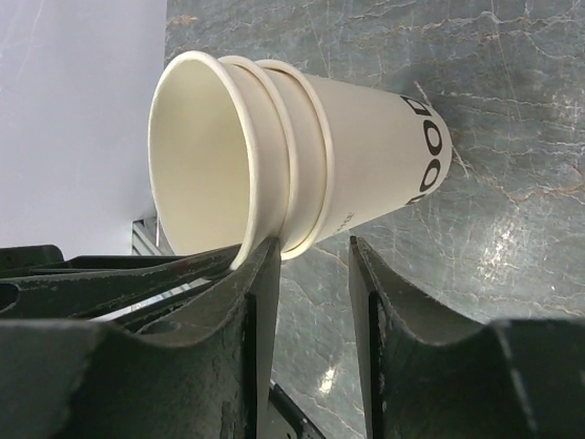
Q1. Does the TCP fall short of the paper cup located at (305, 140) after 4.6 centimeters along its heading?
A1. no

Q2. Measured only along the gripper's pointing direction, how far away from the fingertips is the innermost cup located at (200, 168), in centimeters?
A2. approximately 5 centimeters

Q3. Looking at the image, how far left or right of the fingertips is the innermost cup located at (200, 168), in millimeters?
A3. 55 millimeters left

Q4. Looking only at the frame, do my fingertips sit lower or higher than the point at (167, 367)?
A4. higher

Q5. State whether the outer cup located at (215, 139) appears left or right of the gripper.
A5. left

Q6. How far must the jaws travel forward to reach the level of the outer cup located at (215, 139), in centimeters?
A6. approximately 6 centimeters

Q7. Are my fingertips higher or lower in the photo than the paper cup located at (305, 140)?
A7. lower

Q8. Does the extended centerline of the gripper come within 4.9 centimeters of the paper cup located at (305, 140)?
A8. yes

